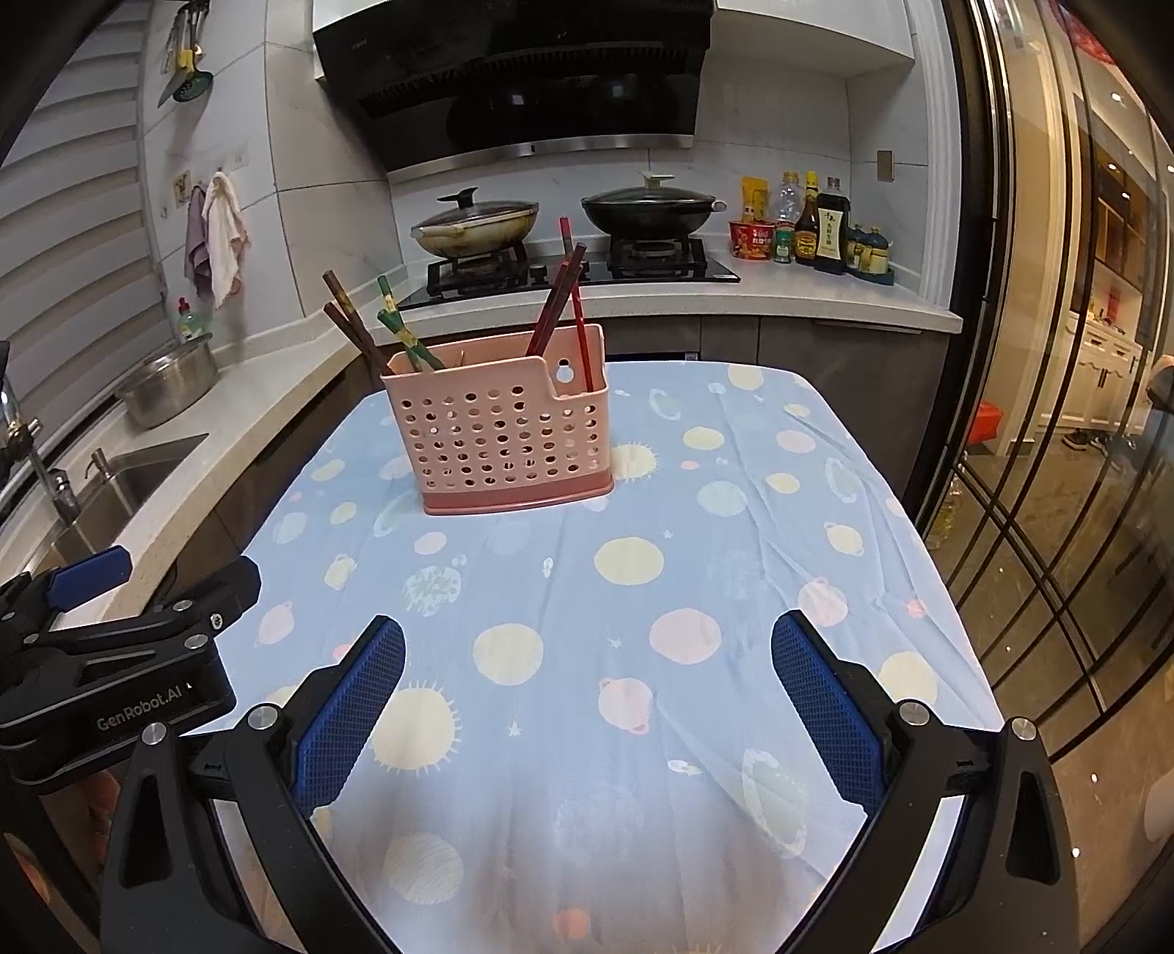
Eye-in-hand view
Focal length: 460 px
**how wide would u say the pink basket at (495,435) is
I need it in centimetres.**
17.8cm

**Please compute the straight-line distance between the metal pot at (470,230) and the pink basket at (495,435). I need it in centimetres.**
74.2cm

**Tell me the distance from the viewpoint to the red chopstick at (585,356). I need it in centimetres.**
38.7cm

